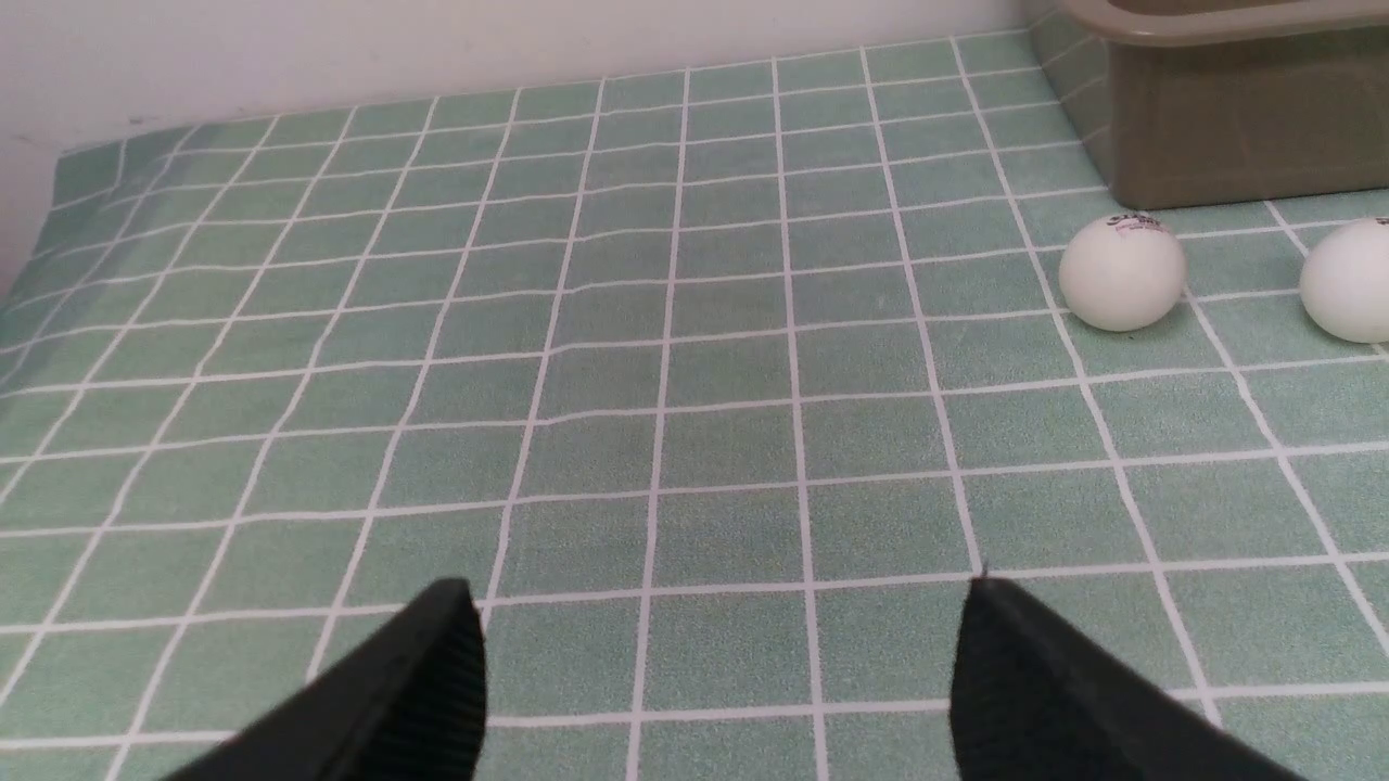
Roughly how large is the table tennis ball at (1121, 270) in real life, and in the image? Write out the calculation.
True size ~ 3.9 cm
Opposite edges: (1104, 218), (1140, 326)
Size in pixels = sqrt((1140 - 1104)**2 + (326 - 218)**2) = 114 px
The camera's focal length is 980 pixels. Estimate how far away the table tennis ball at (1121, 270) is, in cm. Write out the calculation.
Distance from the camera = focal length * true size / size in pixels = 980 * 3.9 / 114 = 33.5 cm
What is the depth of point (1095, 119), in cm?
40.3
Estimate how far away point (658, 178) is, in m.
0.470
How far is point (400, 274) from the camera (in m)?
0.435
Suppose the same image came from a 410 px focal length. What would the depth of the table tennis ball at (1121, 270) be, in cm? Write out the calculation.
Distance from the camera = focal length * true size / size in pixels = 410 * 3.9 / 114 = 14.0 cm
